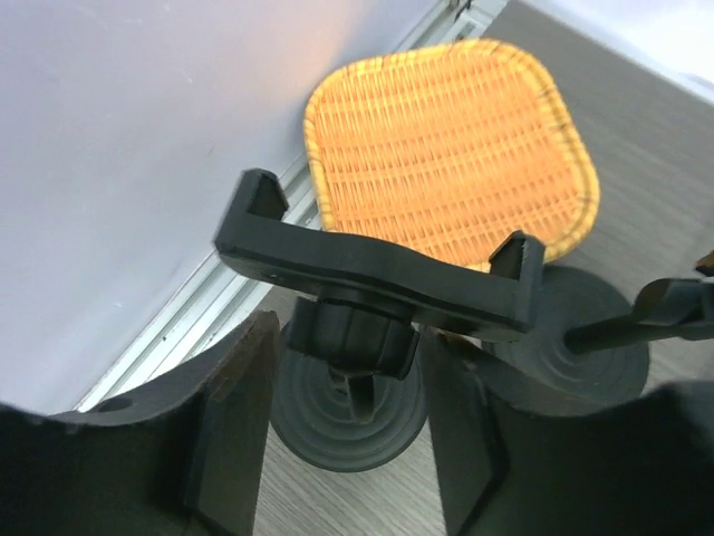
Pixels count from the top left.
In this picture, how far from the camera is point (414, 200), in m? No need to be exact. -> That's 0.33 m.
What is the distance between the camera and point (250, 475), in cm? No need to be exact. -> About 11 cm.
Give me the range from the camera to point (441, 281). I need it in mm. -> I'd say 91 mm.
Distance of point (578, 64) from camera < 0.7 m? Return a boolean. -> true
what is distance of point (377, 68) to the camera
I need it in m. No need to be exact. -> Looks like 0.35 m.
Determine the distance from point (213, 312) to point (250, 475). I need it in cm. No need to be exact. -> roughly 21 cm
